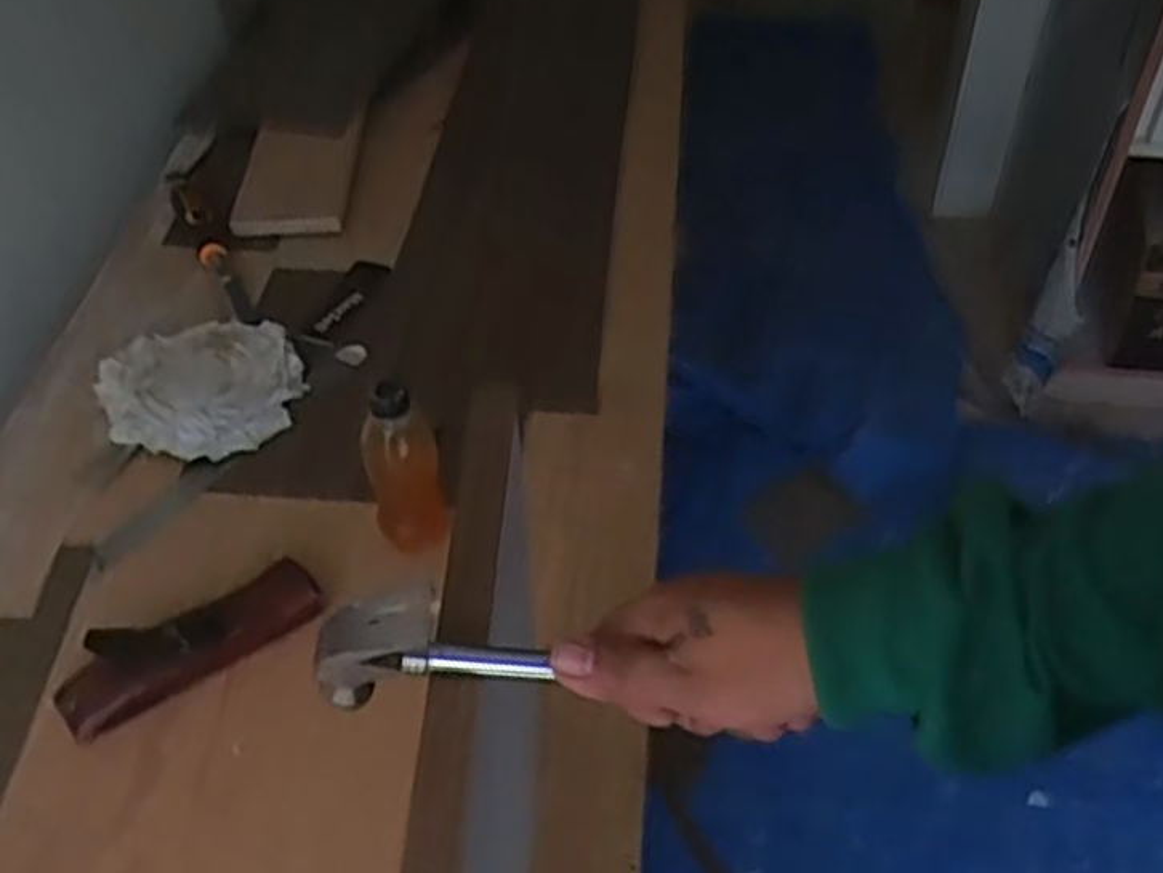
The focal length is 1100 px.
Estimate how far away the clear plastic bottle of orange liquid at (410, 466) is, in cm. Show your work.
Edges: (382, 379), (425, 551)
Physical size across the line of sight ~ 14.0 cm
Size in the image = sqrt((425 - 382)**2 + (551 - 379)**2) = 177 px
Distance = focal length * physical size / size in the image = 1100 * 14.0 / 177 = 87.0 cm
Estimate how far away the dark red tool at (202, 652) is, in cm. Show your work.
Edges: (55, 707), (306, 570)
Physical size across the line of sight ~ 21.7 cm
Size in the image = sqrt((306 - 55)**2 + (707 - 570)**2) = 286 px
Distance = focal length * physical size / size in the image = 1100 * 21.7 / 286 = 83.5 cm
